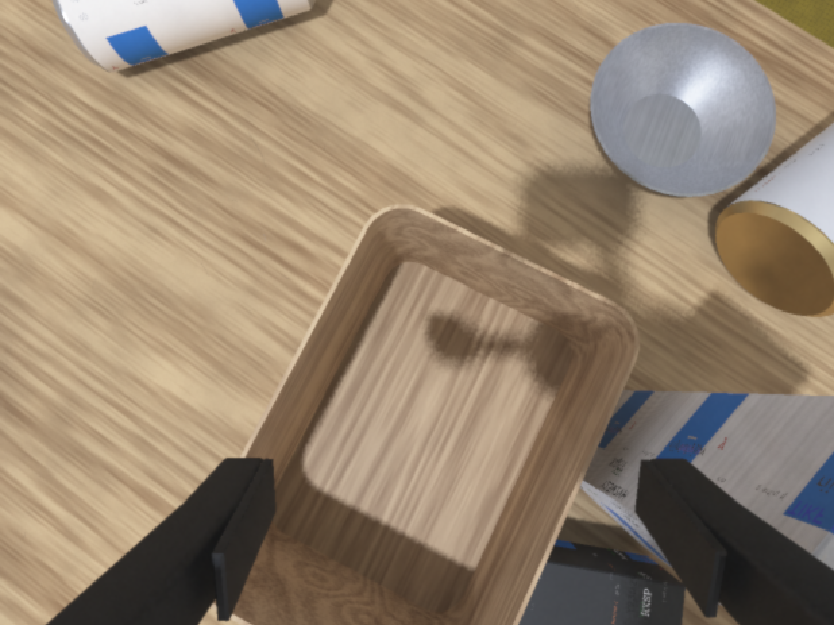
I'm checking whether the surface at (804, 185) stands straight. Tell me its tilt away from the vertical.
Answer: 48°
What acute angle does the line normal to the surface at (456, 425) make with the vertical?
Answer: 0°
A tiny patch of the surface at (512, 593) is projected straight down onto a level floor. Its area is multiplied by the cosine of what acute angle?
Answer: 90°
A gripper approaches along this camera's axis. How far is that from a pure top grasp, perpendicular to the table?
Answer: 8°
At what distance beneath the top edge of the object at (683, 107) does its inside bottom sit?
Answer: 2.6 centimetres
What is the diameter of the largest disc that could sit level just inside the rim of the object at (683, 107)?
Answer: 10.0 centimetres
